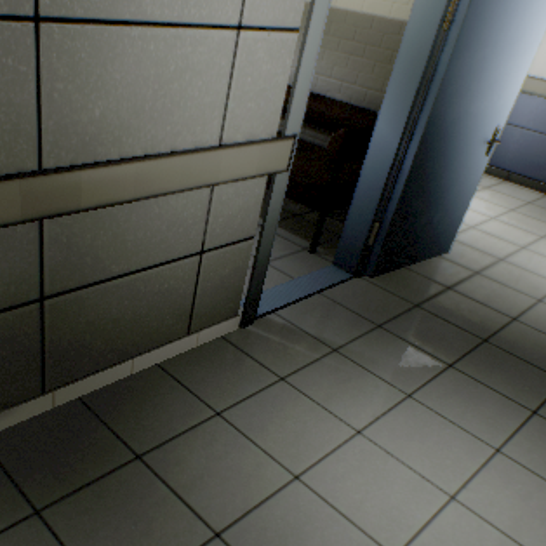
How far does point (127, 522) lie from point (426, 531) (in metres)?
1.25

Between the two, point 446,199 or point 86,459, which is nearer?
point 86,459

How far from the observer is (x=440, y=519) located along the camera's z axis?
7.92 ft

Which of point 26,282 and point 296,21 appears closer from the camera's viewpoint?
point 26,282

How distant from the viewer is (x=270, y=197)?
120 inches

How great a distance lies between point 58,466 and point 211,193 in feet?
4.72

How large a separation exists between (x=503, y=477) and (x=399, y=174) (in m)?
2.09

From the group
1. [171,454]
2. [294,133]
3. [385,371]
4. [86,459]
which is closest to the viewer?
[86,459]

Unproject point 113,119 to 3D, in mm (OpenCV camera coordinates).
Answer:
(-605, -566, 2110)

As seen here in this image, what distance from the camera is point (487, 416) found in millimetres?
3163

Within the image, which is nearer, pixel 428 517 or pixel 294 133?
pixel 428 517

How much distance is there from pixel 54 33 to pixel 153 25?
0.41 m

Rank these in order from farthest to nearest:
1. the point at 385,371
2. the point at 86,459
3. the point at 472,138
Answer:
the point at 472,138 → the point at 385,371 → the point at 86,459

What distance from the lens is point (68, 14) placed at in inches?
71.6

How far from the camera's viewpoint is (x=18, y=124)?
182cm

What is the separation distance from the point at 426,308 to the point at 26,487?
3018mm

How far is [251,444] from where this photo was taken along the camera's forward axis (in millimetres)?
2544

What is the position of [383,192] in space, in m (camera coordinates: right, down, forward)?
(0.71, -0.52, 4.08)

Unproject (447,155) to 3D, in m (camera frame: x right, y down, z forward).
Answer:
(1.17, -0.77, 4.27)

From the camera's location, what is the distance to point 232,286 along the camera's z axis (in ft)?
10.5

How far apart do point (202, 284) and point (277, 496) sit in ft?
3.88

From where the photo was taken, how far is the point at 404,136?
3.94 m

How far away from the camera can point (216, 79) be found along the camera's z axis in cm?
244
